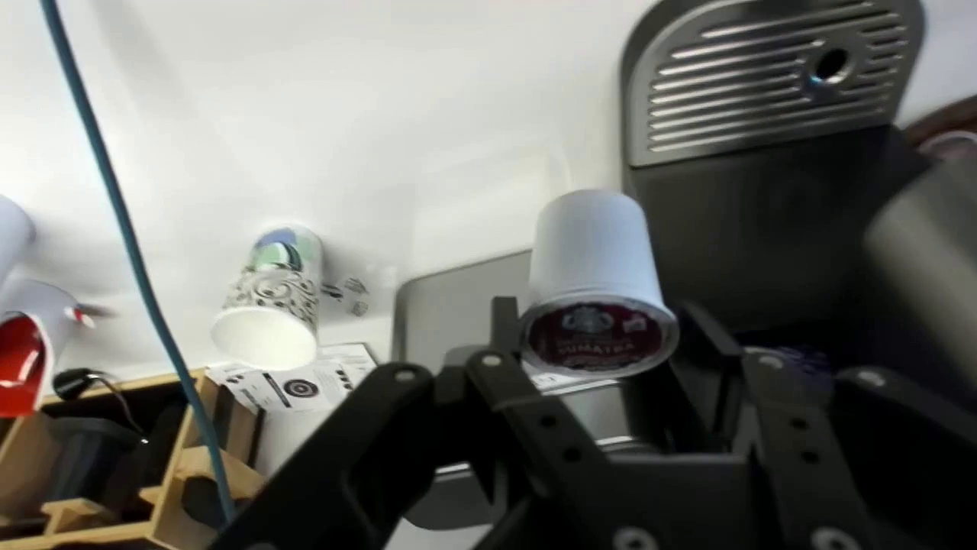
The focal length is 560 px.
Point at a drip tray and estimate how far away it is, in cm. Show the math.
Location: (762, 84)
Opposite edges: (622, 83), (906, 83)
Apparent size = 906 - 622 = 284 px
Real size: about 20.3 cm
Distance = focal length * real size / apparent size = 560 * 20.3 / 284 = 40.0 cm
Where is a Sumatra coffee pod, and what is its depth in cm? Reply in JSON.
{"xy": [592, 248], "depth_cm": 16.7}
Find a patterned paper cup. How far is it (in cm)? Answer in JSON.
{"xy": [275, 290], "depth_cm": 46.9}
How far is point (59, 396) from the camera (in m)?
0.689
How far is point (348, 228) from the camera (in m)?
0.540
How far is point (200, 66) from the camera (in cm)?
41.5
